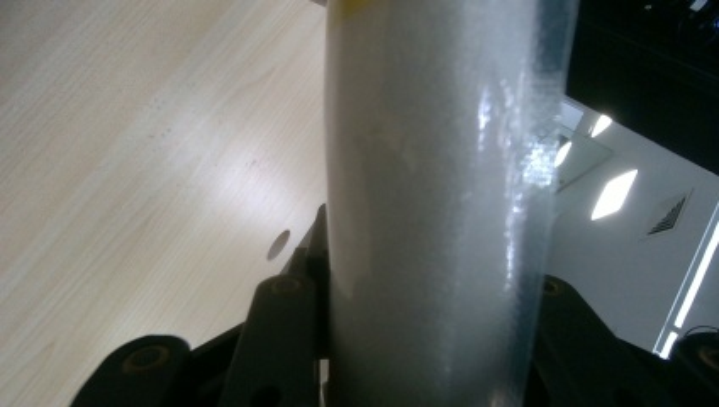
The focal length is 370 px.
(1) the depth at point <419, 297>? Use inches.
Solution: about 2.4 in
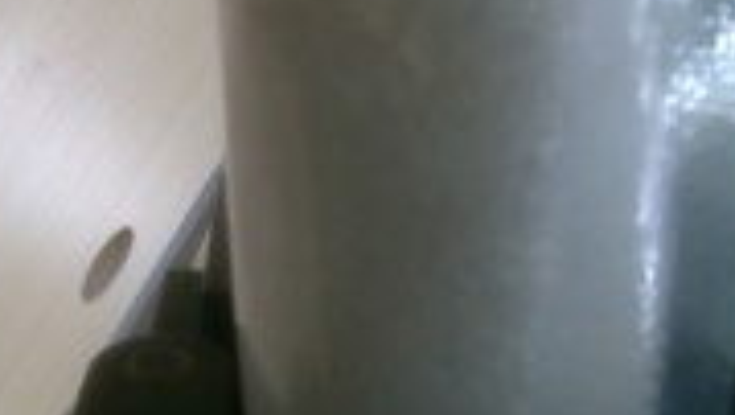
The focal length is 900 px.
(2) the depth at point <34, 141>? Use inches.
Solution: about 15.3 in
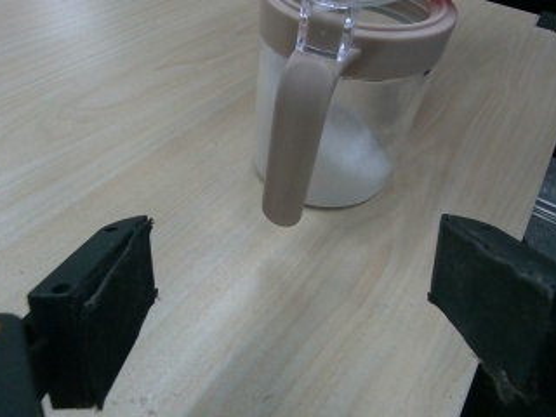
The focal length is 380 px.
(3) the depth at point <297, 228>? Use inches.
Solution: about 7.6 in
